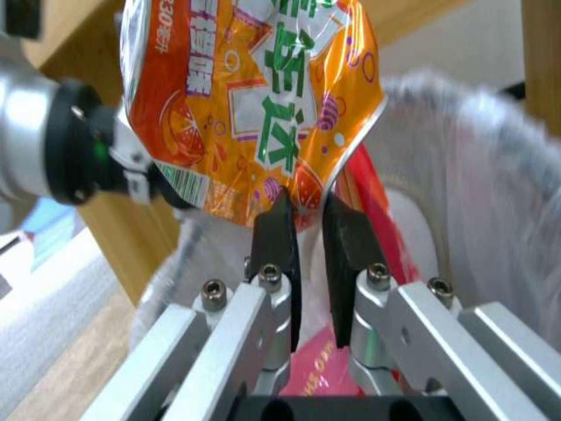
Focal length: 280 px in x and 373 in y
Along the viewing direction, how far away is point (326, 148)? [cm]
12.3

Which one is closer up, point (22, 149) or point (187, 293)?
point (22, 149)

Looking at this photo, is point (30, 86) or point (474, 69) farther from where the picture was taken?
point (474, 69)

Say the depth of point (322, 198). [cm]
12.6

